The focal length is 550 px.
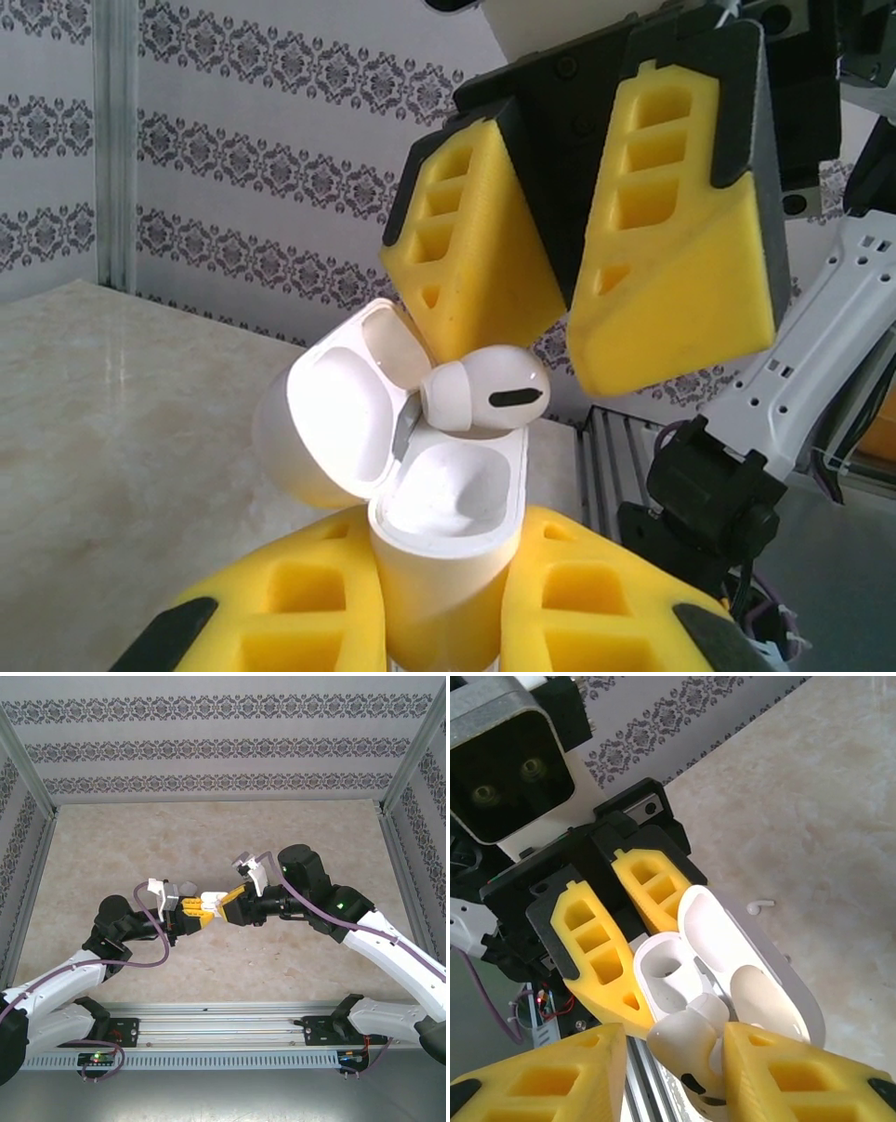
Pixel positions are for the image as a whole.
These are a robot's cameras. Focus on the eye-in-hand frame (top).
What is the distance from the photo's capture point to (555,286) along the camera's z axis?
0.520 feet

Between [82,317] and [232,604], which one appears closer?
[232,604]

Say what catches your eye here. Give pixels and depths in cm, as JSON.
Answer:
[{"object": "charging case", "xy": [448, 525], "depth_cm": 7.8}]

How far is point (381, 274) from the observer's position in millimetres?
756

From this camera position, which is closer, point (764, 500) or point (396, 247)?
point (396, 247)

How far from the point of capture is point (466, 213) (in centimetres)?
12.0

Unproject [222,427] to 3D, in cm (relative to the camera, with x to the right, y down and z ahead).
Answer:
(-21.2, 8.5, 53.8)

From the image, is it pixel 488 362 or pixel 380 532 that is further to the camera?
pixel 488 362

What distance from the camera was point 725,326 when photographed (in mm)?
91

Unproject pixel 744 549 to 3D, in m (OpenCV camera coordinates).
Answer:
(0.218, 0.148, 0.387)

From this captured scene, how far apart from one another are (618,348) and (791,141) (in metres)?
0.08

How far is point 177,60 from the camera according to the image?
0.71 m

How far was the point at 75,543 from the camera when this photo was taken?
381 millimetres

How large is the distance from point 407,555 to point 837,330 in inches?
16.40

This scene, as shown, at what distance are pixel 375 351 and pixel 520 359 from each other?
0.082 feet

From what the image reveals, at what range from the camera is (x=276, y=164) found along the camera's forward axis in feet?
2.40

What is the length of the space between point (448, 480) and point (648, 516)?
1.677 ft

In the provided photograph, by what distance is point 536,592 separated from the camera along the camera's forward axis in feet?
0.22
